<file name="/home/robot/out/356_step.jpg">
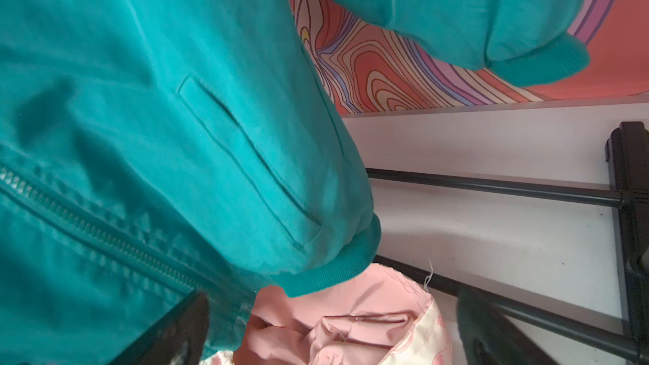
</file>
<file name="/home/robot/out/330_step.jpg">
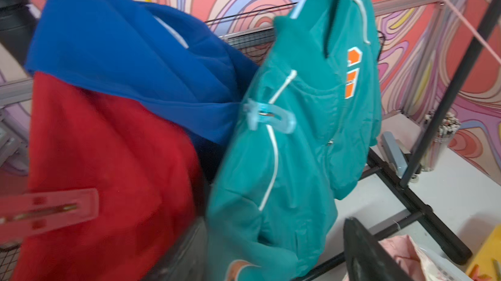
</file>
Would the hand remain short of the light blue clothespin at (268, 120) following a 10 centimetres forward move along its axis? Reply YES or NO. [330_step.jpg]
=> NO
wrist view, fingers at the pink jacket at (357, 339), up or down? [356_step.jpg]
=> Down
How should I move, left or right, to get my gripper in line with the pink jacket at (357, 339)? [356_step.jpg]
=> Right
